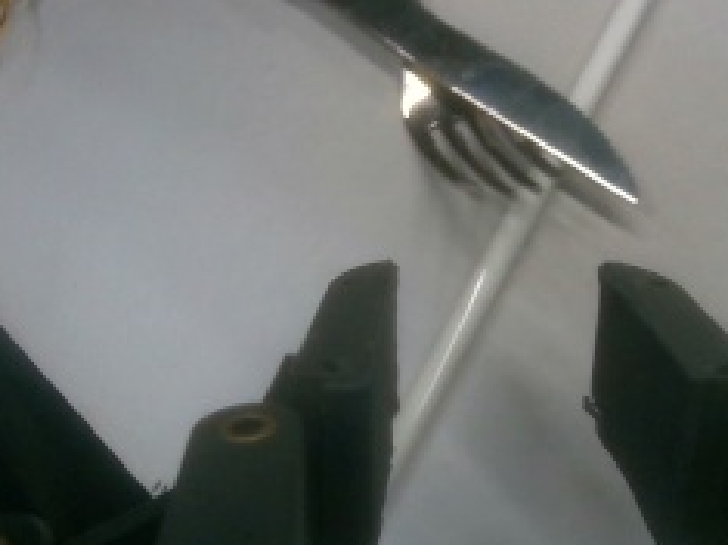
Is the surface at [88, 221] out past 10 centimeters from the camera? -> yes
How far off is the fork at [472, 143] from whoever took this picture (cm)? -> 15.4
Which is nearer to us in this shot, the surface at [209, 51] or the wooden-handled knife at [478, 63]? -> wooden-handled knife at [478, 63]
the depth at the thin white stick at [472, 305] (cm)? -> 13.8
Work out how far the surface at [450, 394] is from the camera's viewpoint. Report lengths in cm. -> 13.0
